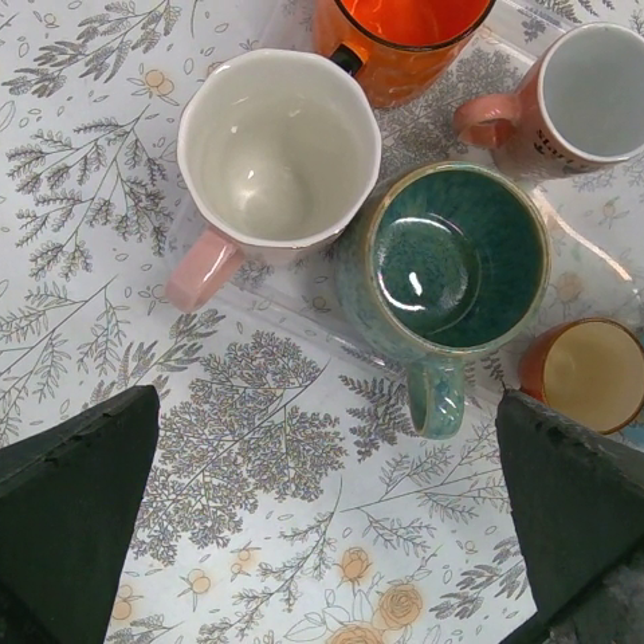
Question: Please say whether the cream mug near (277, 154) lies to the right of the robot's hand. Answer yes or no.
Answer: no

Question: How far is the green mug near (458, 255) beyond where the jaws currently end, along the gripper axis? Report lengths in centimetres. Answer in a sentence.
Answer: Depth-wise, along the approach, the green mug near (458, 255) lies in front of the fingers by 17.4 centimetres.

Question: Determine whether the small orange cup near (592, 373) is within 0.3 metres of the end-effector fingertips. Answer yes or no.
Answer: yes

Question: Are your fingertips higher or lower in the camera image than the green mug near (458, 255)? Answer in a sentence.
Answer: In the camera image, the fingertips appear lower than the green mug near (458, 255).

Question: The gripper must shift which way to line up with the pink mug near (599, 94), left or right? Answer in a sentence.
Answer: With the gripper as reference, the pink mug near (599, 94) sits to the right.

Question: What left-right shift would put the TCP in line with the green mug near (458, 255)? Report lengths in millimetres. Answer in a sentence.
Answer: The lateral shift required before the jaws line up with the green mug near (458, 255) is 78 millimetres to the right.

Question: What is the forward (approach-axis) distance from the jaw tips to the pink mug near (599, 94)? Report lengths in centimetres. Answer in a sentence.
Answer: Projected onto the approach axis, the distance from the fingertips to the pink mug near (599, 94) comes to 19.8 centimetres.

